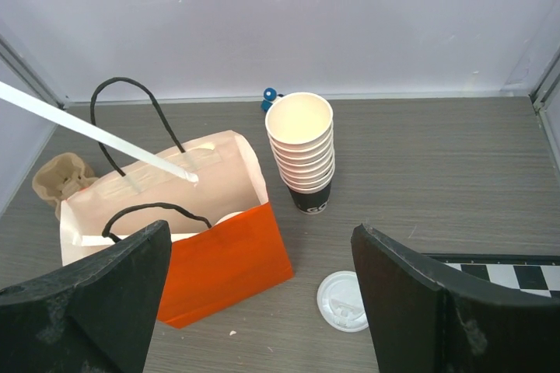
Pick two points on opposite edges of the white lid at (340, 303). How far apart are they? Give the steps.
True size ≈ 8.6 cm
Opposite edges: (333, 273), (347, 331)
Size in pixels = √((347 - 333)² + (331 - 273)²) = 60 px
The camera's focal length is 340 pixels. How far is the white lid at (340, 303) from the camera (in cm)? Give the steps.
Depth = focal length × true size / size in pixels = 340 × 8.6 / 60 = 48.7 cm
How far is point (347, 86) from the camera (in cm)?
75.9
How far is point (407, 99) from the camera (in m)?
0.723
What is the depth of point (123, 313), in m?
0.101
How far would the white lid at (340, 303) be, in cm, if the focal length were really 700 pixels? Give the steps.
Depth = focal length × true size / size in pixels = 700 × 8.6 / 60 = 100.3 cm
